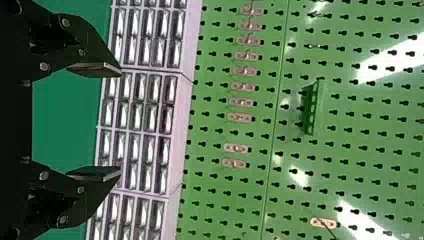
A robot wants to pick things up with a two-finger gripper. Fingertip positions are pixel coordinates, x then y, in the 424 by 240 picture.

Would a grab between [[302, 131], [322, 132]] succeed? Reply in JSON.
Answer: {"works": false, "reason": "off_balance"}

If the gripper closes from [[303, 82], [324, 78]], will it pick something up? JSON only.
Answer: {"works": false, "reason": "off_balance"}

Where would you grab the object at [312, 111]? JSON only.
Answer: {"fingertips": [[305, 91], [326, 111]]}

